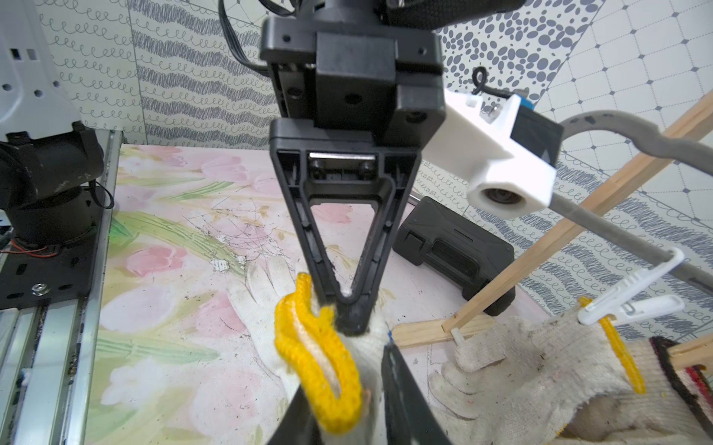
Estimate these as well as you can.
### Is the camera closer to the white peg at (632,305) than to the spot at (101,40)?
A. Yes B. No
A

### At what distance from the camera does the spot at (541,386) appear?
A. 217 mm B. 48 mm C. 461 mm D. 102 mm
A

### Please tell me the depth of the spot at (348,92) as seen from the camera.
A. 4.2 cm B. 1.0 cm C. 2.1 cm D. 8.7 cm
D

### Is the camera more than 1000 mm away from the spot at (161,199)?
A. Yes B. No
B

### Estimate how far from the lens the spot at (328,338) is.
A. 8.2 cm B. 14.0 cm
A

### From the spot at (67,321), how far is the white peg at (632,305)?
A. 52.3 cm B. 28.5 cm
A

